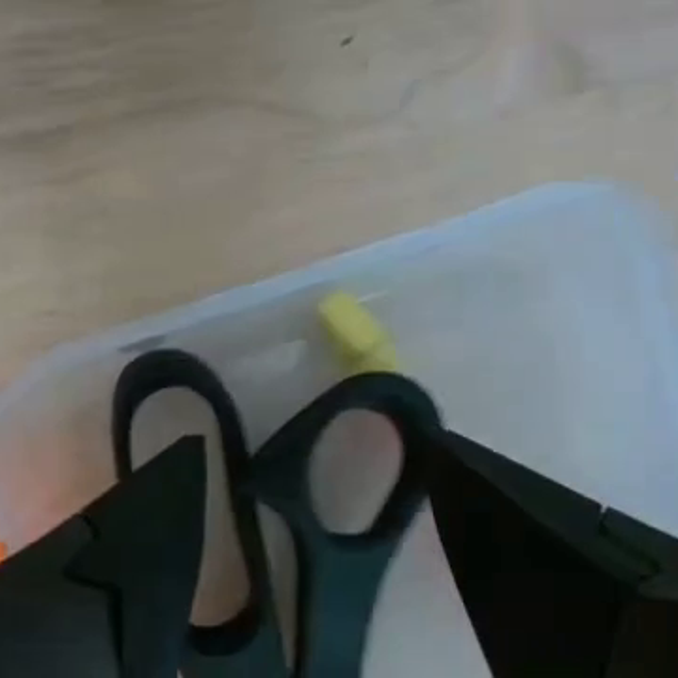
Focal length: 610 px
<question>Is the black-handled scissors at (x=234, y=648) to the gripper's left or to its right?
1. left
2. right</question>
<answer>1</answer>
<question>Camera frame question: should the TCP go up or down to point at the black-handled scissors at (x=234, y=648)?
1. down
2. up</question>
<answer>1</answer>
